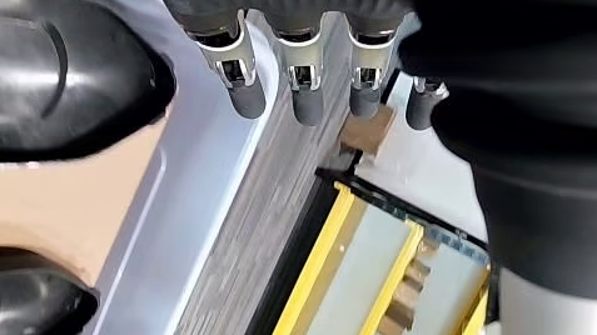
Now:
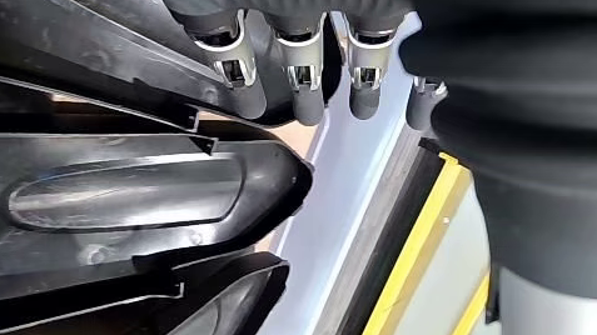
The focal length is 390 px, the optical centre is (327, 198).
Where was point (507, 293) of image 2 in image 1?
on the gripper
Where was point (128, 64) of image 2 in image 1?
out of view
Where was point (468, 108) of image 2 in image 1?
on the gripper
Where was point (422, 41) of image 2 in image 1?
on the gripper
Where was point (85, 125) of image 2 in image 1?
out of view
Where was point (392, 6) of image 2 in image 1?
on the gripper
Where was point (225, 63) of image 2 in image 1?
on the gripper
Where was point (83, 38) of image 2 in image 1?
out of view
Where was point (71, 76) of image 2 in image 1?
out of view
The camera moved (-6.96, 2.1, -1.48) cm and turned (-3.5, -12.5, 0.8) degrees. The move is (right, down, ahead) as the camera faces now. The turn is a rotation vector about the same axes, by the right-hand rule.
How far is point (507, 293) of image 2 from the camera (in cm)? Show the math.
Same point in image 1: it moves with the camera, so can't triangulate
Estimated depth ≈ 7.0 cm
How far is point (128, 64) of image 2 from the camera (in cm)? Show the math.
Same point in image 1: out of view, so can't triangulate
Estimated depth ≈ 23.5 cm
